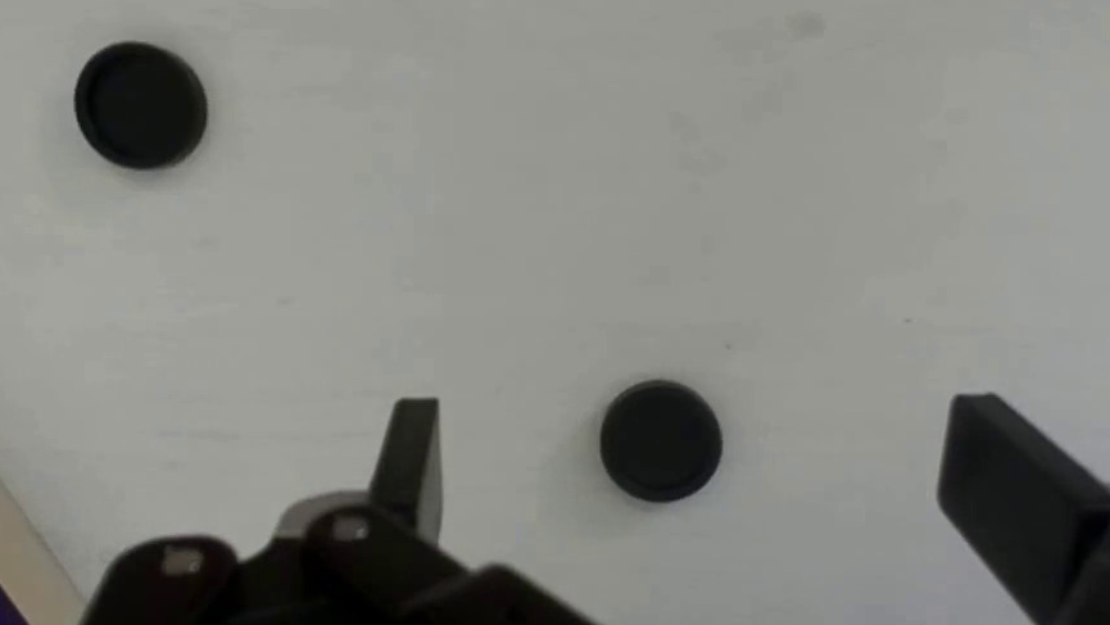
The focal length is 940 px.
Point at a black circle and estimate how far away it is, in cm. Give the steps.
Location: (141, 103)
Edge pixels: (75, 105), (205, 105)
Span in pixels = 205 - 75 = 130 px
True span ≈ 3.2 cm
Distance = focal length × true span / span in pixels = 940 × 3.2 / 130 = 23.1 cm
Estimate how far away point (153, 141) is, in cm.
24.0
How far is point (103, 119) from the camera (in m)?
0.240
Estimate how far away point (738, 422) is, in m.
0.251
